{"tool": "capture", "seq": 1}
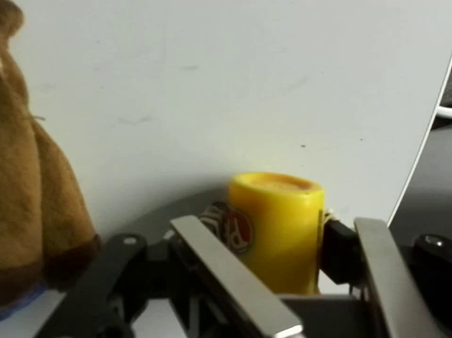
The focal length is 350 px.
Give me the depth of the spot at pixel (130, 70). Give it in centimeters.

14.7 cm

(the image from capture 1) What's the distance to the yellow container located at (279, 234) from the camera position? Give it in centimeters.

13.0 cm

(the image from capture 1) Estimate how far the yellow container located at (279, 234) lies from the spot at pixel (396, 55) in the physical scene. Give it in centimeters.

9.6 cm

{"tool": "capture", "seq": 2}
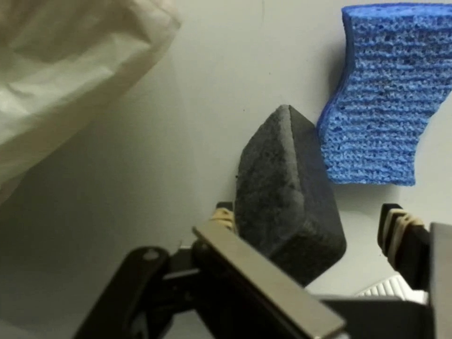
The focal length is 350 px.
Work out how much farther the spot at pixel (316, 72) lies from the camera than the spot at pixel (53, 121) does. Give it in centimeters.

9.3 cm

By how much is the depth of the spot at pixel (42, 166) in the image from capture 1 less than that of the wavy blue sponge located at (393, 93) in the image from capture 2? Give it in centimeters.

7.1 cm

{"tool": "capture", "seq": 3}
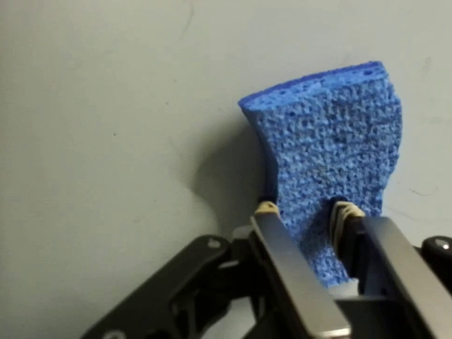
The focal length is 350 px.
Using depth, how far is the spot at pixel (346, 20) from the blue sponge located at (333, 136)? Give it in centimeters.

5.4 cm

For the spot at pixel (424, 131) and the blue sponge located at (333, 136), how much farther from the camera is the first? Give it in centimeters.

3.1 cm

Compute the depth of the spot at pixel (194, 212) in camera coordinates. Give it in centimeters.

18.7 cm

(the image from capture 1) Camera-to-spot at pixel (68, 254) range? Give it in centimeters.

13.3 cm

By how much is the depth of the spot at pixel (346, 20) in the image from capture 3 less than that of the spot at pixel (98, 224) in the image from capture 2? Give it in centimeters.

16.1 cm

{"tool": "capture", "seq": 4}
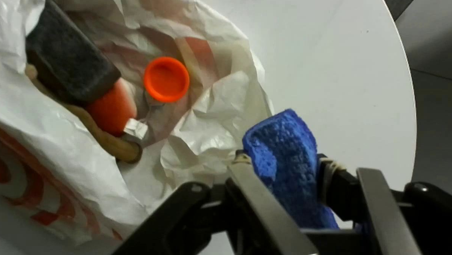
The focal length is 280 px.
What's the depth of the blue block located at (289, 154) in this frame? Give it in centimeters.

15.0 cm

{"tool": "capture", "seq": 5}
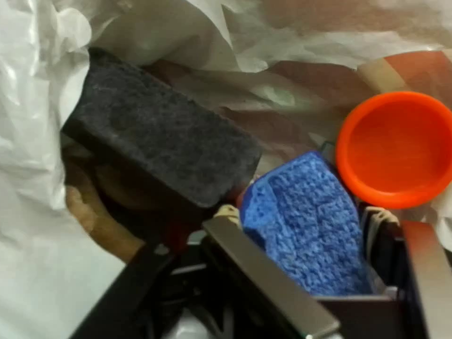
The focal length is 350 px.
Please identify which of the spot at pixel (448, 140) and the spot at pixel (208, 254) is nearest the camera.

the spot at pixel (208, 254)

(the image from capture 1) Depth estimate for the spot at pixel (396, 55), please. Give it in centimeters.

15.7 cm

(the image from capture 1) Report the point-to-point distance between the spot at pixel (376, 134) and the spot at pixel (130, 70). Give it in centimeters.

11.6 cm

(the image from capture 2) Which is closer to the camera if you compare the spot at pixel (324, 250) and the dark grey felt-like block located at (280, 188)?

the spot at pixel (324, 250)

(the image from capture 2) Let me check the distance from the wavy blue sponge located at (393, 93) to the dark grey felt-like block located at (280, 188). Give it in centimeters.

10.0 cm

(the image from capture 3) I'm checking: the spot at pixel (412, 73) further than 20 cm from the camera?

no

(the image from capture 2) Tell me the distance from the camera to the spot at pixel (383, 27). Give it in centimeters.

17.6 cm

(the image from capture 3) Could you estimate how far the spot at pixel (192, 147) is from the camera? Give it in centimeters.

17.3 cm

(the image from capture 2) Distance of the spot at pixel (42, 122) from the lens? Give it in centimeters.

12.4 cm

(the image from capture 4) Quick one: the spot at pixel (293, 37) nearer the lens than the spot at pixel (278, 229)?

no

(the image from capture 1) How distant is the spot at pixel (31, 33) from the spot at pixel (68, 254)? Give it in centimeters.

9.3 cm

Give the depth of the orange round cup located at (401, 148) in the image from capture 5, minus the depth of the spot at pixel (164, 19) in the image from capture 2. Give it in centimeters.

3.7 cm

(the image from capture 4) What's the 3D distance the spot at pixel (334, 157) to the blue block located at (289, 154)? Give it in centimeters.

30.1 cm

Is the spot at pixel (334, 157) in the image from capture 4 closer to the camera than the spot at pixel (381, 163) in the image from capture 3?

no

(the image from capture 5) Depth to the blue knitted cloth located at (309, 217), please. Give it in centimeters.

14.7 cm

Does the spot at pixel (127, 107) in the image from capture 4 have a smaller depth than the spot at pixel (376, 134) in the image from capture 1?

no

